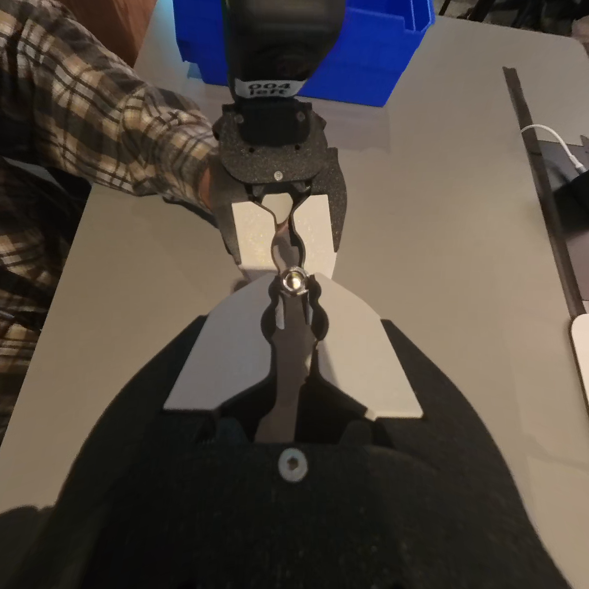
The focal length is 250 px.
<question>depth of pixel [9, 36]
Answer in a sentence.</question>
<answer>Along the camera's viewing axis, pixel [9, 36] is 0.223 metres out.</answer>
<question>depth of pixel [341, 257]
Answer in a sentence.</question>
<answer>Along the camera's viewing axis, pixel [341, 257] is 0.294 metres out.</answer>
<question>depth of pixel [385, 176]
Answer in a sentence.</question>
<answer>Along the camera's viewing axis, pixel [385, 176] is 0.334 metres out.</answer>
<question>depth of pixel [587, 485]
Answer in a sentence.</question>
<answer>Along the camera's viewing axis, pixel [587, 485] is 0.244 metres out.</answer>
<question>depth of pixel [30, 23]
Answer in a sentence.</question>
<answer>Along the camera's viewing axis, pixel [30, 23] is 0.226 metres out.</answer>
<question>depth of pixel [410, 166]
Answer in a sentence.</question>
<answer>Along the camera's viewing axis, pixel [410, 166] is 0.342 metres out.</answer>
